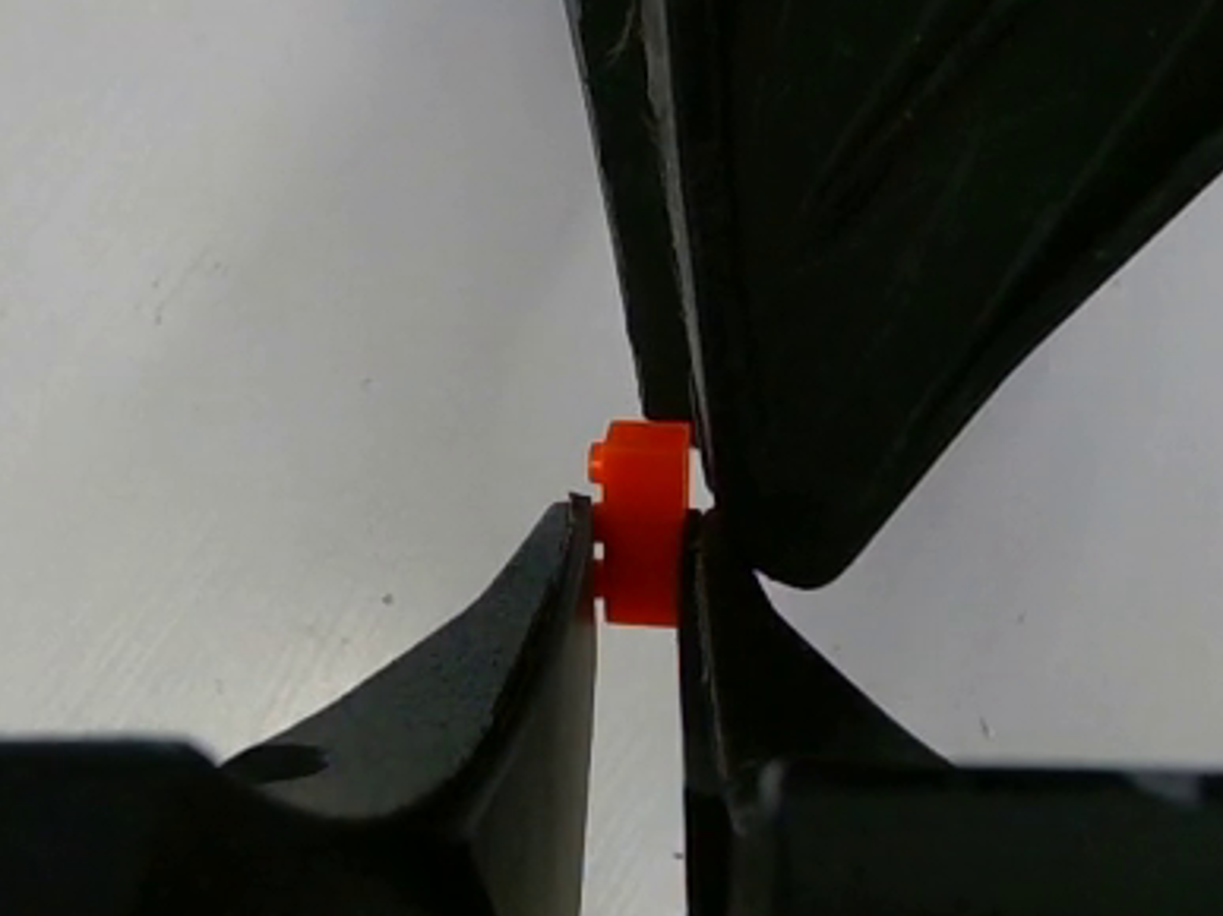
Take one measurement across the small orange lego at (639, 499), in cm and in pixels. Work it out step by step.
True span ≈ 2.5 cm
Edges: (639, 421), (639, 626)
Span in the image = 626 − 421 = 205 px
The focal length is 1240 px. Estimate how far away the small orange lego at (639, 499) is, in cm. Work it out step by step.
Depth = focal length × true span ÷ span in the image = 1240 × 2.5 ÷ 205 = 15.1 cm
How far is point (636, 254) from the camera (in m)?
0.148
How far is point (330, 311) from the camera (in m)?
0.373
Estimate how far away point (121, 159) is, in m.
0.377
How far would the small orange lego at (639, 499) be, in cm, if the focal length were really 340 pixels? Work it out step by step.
Depth = focal length × true span ÷ span in the image = 340 × 2.5 ÷ 205 = 4.1 cm
